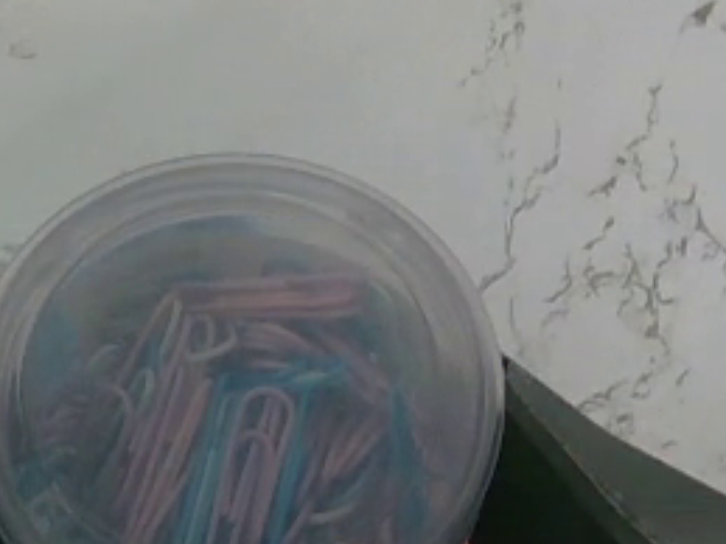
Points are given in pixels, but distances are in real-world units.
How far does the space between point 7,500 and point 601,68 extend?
0.756 feet

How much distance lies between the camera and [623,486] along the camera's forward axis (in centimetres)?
9.9

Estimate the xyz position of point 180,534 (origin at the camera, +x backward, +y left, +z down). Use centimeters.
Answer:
(-12.1, 2.0, 2.9)

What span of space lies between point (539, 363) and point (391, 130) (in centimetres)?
7.1

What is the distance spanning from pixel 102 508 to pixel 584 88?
0.218 m

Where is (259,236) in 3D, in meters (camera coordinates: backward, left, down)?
(-0.139, 0.013, -0.005)

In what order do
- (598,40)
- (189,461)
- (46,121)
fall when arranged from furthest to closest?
(598,40) > (46,121) > (189,461)

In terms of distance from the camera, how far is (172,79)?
27.9cm

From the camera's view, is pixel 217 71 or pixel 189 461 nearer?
pixel 189 461

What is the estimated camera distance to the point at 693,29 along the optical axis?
0.318 m

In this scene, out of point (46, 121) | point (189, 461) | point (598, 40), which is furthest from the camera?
point (598, 40)

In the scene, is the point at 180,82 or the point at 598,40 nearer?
the point at 180,82

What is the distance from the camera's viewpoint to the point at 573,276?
28.9cm

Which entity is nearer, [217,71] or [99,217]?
[99,217]

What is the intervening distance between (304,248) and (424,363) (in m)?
0.021

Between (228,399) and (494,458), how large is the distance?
0.031 metres

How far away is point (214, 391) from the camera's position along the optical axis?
12.8 cm

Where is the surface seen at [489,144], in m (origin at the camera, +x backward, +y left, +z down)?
(-0.294, -0.033, -0.034)

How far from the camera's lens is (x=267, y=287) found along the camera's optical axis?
0.135 m

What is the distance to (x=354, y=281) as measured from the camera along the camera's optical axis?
0.450 feet

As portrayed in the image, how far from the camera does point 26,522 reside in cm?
11.9

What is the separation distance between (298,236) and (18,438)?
0.042 metres

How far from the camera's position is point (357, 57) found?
29.2cm
